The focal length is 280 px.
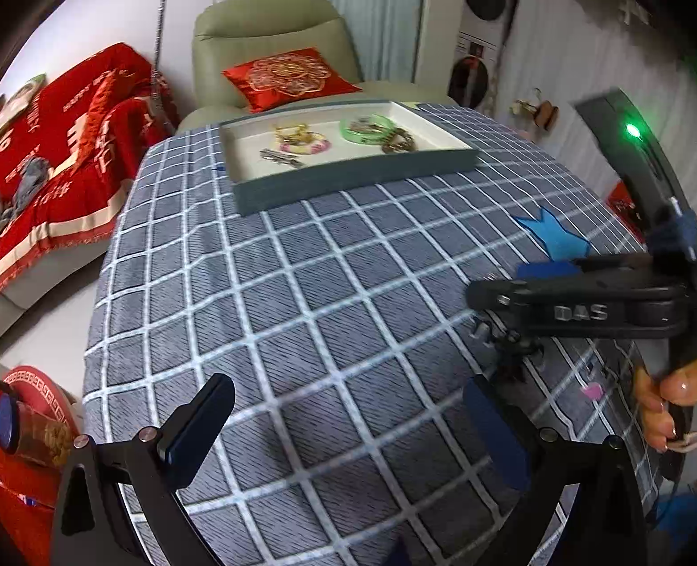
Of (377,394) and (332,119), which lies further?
(332,119)

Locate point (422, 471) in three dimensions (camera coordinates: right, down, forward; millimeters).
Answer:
(38, 96, 114)

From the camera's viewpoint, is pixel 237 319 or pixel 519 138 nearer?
pixel 237 319

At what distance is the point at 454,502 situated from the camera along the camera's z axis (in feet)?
0.33

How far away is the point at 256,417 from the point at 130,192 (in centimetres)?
32.8

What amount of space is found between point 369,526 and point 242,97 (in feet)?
4.08

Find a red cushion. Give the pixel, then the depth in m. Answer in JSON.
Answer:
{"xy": [290, 76], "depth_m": 0.766}

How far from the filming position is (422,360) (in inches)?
6.06

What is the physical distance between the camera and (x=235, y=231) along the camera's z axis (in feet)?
0.71

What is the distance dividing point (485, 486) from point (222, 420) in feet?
0.45

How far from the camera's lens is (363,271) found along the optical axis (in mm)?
195

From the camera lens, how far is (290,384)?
143 mm

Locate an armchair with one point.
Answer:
[266, 32]

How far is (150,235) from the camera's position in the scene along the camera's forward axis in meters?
0.21

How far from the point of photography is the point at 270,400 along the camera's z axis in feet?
0.45

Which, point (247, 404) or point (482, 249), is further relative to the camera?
point (482, 249)

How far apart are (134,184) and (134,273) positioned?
7.42 inches

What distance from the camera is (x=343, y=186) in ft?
0.83

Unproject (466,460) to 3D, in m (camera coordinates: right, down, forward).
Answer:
(0.064, 0.095, 0.116)
